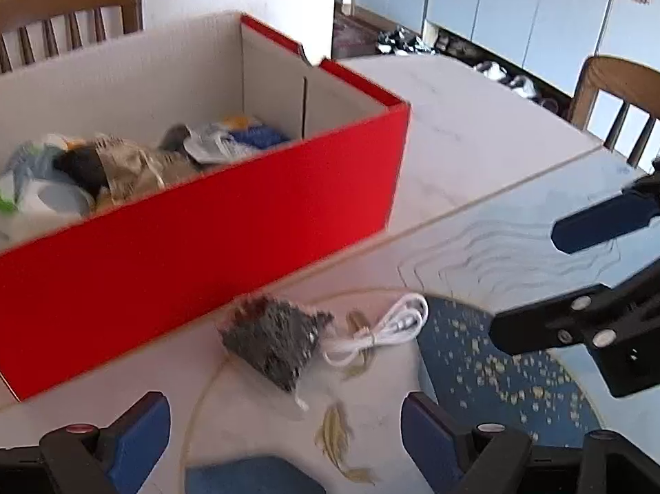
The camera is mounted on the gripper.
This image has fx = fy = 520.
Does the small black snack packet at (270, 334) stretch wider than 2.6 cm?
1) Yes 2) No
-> 1
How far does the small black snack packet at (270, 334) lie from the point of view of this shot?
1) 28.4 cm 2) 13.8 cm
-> 1
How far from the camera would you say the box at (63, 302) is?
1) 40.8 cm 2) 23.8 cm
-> 2
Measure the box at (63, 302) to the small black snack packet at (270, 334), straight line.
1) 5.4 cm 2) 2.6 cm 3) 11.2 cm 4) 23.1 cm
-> 3
